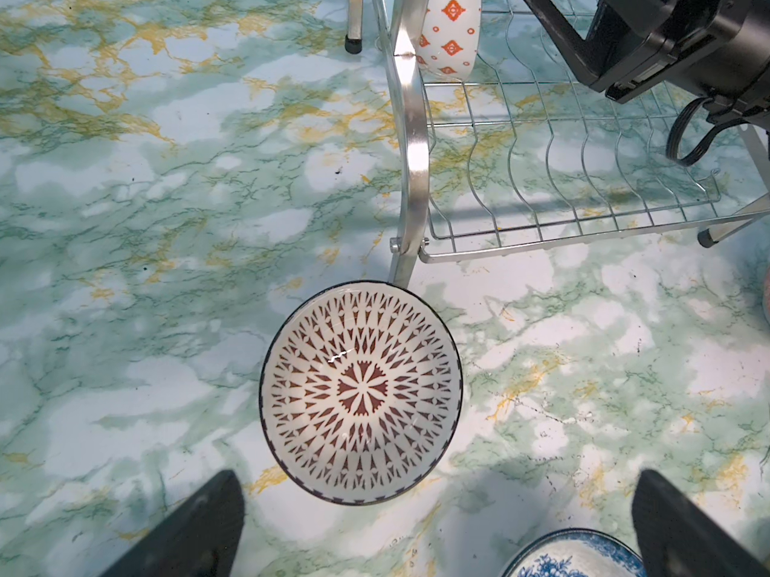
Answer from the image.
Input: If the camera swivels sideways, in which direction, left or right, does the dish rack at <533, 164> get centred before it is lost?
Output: Right
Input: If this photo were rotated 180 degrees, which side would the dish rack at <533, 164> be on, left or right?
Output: Left
